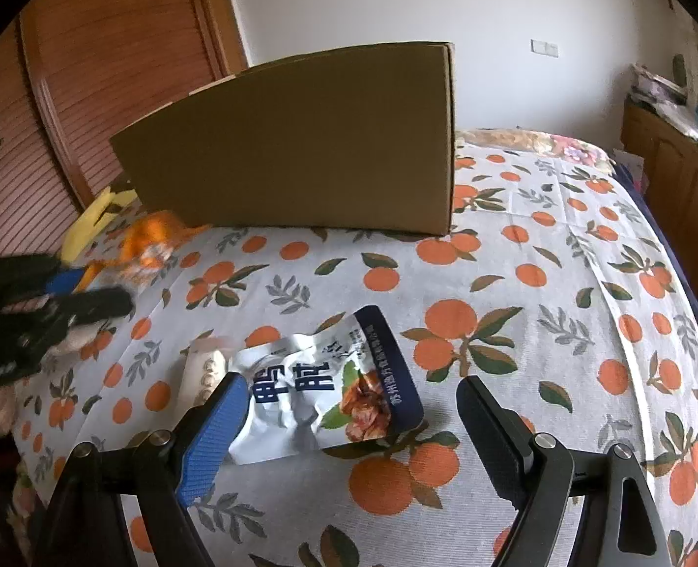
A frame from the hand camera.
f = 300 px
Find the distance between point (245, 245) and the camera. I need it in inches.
9.0
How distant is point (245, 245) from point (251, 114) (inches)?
4.1
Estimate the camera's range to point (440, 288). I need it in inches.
6.5
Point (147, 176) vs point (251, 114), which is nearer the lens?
point (251, 114)
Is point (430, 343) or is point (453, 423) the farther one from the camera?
point (430, 343)
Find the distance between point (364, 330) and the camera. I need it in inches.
5.5
